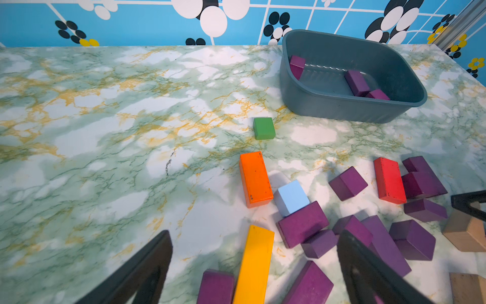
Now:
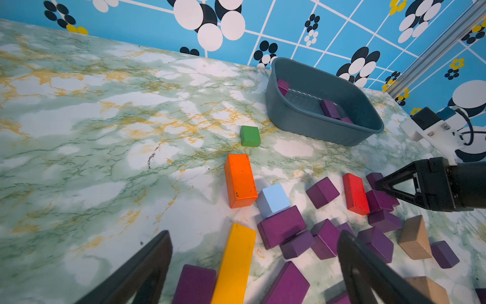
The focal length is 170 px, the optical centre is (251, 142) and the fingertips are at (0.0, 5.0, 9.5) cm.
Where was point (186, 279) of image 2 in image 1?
[206, 283]
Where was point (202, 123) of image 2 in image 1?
[214, 121]
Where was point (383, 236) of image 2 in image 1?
[422, 230]
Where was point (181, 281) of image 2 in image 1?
[202, 285]
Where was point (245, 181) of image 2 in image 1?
[259, 181]
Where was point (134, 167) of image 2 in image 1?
[153, 176]
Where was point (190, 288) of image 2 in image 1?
[210, 292]
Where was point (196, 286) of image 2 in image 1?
[216, 289]
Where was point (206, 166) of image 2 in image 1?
[221, 166]
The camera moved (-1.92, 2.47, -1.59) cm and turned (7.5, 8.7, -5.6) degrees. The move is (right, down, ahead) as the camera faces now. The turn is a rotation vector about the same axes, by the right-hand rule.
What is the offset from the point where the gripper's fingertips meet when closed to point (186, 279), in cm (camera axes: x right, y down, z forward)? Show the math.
Match in image 1: (206, 283)
Lens distortion: small
With the camera's turn undone = (206, 283) rotated by (-7.5, -8.7, 5.6) degrees = (150, 329)
Shift in y = 329 − 279 = 50 px
Pixels from centre = 329 − 142 = 187 px
Depth = (focal length × move down − pixels from centre × move ahead) ÷ shift = (170 × 2.47 − 187 × (-1.59)) ÷ 50 = (419.9 − (-297.33)) ÷ 50 = 717.23 ÷ 50 = 14.3 cm
Right of the camera ≈ -5.5 cm
Down from the camera ≈ 10.8 cm
Offset = (right, down, depth) − fingertips = (-5.5, 10.8, 14.3) − (0.0, 5.0, 9.5) = (-5.5, 5.8, 4.8) cm
If I closed now, would that point be between the fingertips? no
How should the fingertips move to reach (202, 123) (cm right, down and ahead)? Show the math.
Match in image 1: (214, 121)
Lens distortion: small
With the camera's turn undone = (214, 121) rotated by (-7.5, -8.7, 5.6) degrees = (188, 138)
Shift in y = 138 − 123 = 15 px
Pixels from centre = 138 − 142 = -4 px
Depth = (focal length × move down − pixels from centre × move ahead) ÷ shift = (170 × 2.47 − (-4) × (-1.59)) ÷ 15 = (419.9 − 6.36) ÷ 15 = 413.54 ÷ 15 = 27.6 cm
Right of the camera ≈ -7.8 cm
Down from the camera ≈ -2.9 cm
Offset = (right, down, depth) − fingertips = (-7.8, -2.9, 27.6) − (0.0, 5.0, 9.5) = (-7.8, -7.9, 18.1) cm
If I closed now, would that point be between the fingertips? no
